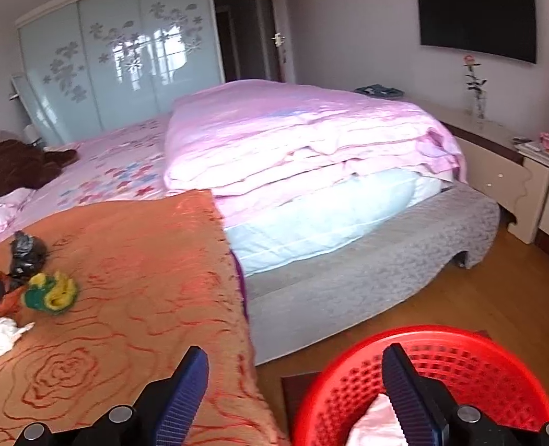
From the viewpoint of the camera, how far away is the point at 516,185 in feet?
3.740

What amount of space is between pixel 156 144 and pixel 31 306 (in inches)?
46.91

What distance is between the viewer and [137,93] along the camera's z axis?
317.3 cm

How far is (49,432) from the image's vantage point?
0.056m

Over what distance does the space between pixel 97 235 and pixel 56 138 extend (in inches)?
142.66

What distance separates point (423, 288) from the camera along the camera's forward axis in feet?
3.276

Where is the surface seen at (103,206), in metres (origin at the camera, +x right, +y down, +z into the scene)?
(-0.284, -0.037, 0.482)

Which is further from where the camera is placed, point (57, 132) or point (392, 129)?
point (57, 132)

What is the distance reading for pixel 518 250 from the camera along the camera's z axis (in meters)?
1.104

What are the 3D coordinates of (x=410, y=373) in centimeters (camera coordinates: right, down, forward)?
(4.2, 4.5, 8.4)

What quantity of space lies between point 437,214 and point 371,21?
221.3cm

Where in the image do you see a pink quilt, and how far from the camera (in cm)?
(299, 137), 76.3 cm

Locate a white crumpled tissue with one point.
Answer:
(2, 338)

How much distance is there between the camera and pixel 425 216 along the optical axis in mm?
889

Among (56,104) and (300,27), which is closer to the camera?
(56,104)

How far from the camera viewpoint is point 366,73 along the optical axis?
2.626 m

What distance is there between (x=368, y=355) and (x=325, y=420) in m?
0.065

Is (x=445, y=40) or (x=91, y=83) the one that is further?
(x=91, y=83)

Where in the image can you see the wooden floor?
[534, 304]

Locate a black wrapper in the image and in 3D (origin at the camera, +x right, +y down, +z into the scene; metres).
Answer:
(27,252), at (-0.290, 0.021, 0.295)

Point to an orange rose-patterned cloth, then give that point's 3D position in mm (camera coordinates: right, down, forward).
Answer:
(116, 346), at (-124, 90, 214)

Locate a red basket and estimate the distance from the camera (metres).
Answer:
[471,346], 0.226 metres

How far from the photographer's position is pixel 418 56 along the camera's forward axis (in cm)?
194.0
